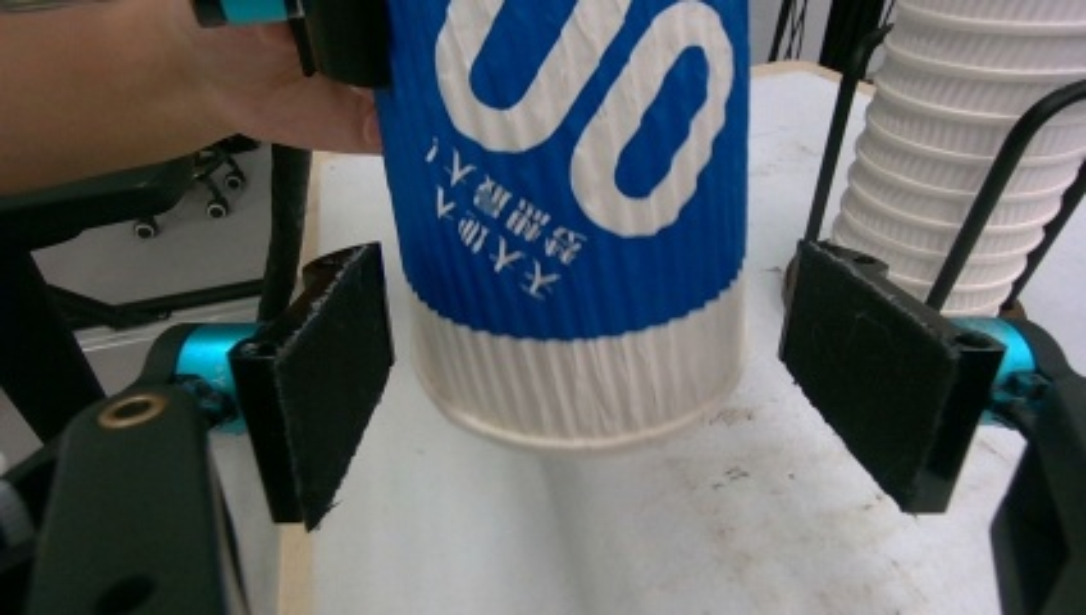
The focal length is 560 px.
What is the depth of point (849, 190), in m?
0.258
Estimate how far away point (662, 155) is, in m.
0.077
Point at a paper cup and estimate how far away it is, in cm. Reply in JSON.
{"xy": [564, 111], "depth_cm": 7.3}
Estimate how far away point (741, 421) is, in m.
0.238
